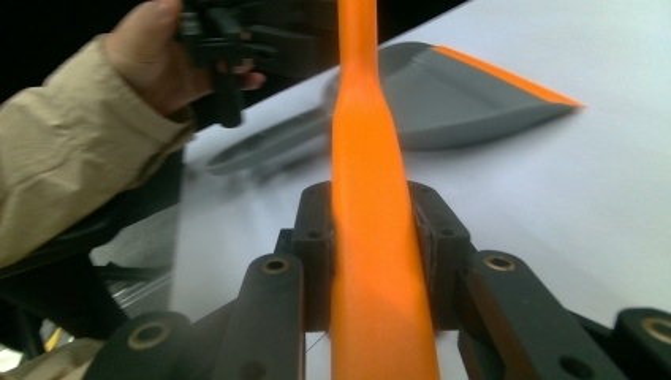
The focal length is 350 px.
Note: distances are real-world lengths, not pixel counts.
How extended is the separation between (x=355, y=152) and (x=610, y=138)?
0.189 metres

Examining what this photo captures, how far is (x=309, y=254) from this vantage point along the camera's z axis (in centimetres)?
7.5

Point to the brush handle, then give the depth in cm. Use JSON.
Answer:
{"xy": [367, 159], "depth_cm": 9.1}

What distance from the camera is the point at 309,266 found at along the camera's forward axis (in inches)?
2.97

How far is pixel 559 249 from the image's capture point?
16.0 centimetres

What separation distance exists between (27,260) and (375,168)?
0.340m

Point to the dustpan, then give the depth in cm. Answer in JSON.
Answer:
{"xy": [461, 95], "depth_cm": 27.9}

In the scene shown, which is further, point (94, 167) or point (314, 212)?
point (94, 167)

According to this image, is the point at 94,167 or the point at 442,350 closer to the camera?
the point at 442,350

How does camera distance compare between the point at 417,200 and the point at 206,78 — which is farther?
the point at 206,78

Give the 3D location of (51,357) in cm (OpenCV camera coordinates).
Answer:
(-25.7, 15.2, 31.0)

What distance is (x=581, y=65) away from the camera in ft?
0.852

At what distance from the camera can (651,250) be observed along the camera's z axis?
0.480 feet

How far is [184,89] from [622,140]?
303 mm

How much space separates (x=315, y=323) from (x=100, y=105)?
254 mm

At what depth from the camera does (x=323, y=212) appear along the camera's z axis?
8.6 centimetres

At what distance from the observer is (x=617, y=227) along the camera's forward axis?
0.520ft

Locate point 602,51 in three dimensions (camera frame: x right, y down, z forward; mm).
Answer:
(207, -107, 264)

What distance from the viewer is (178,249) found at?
262mm
